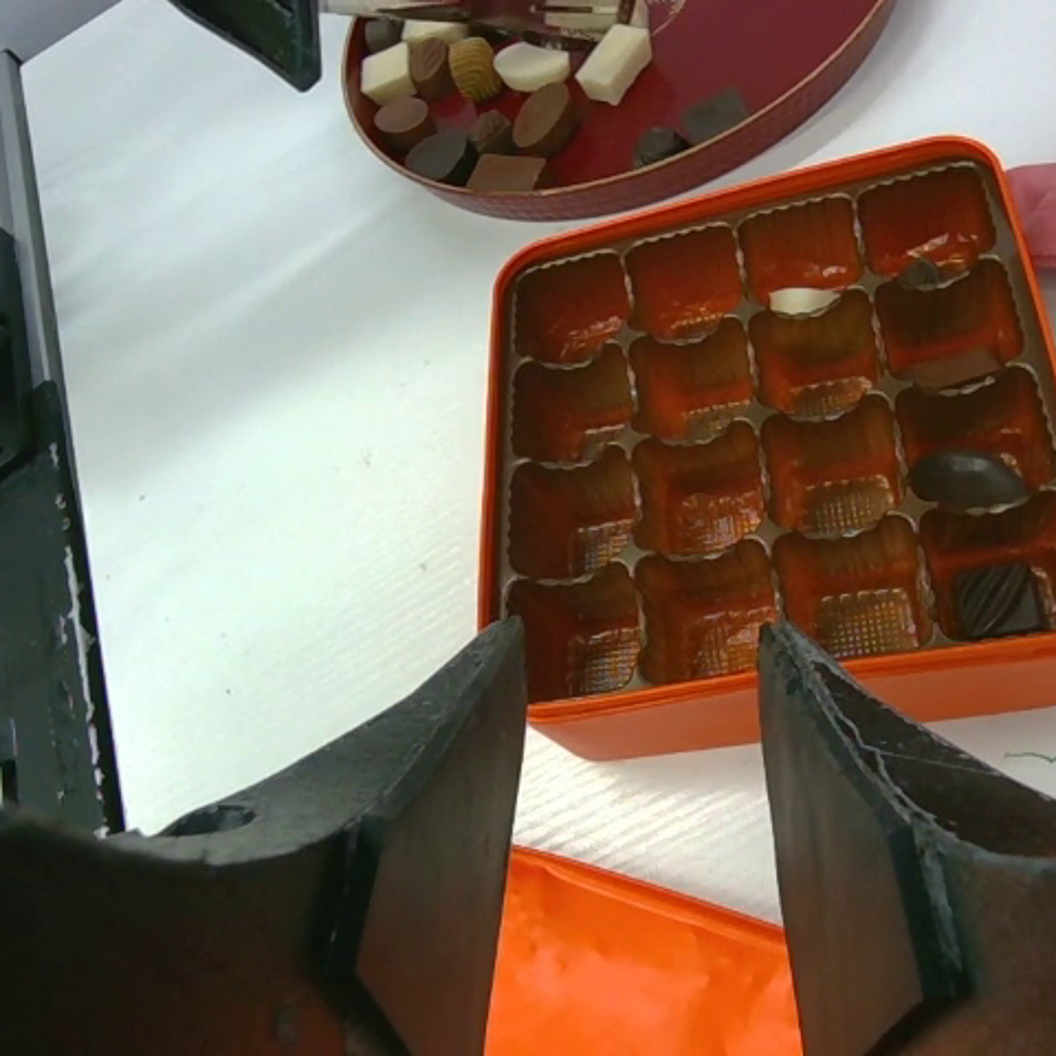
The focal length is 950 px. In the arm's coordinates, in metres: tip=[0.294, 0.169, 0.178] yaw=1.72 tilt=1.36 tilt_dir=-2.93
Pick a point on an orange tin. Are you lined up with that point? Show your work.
Orange tin: at (713, 427)
Spot straight below the gripper: (795, 823)
Gap right in the picture ≈ -0.018 m
Gap up in the picture ≈ 0.137 m
Picture right, in the arm's axes = (cos(yaw), sin(yaw)) = (cos(1.72), sin(1.72)) = (-0.149, 0.989)
Picture up, in the arm's axes = (-sin(yaw), cos(yaw)) = (-0.989, -0.149)
Move = gap right × picture right + gap up × picture up = -0.018 × (-0.149, 0.989) + 0.137 × (-0.989, -0.149) = (-0.133, -0.038) m
Goal = tip + move = (0.294, 0.169) + (-0.133, -0.038) = (0.161, 0.131) m
Length of the move = √((-0.133)² + (-0.038)²) = 0.138 m
Lined up (within 0.02 m)? 0.138 ≥ 0.02, so no
